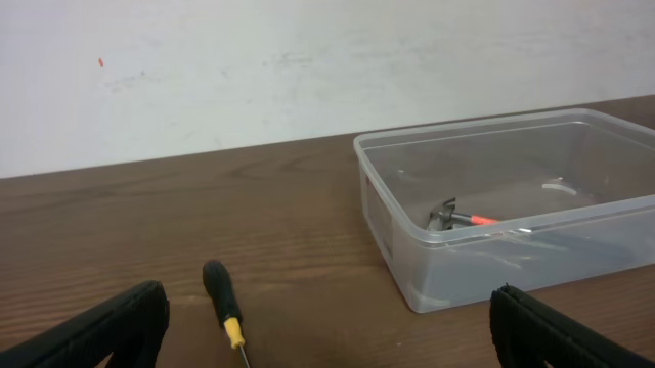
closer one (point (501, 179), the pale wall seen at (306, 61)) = Point (501, 179).
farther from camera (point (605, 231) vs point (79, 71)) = Point (79, 71).
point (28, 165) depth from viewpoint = 53 centimeters.
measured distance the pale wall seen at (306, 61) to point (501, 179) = 34 centimeters.
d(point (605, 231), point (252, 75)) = 49 centimeters.
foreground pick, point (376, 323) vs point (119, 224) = Point (376, 323).
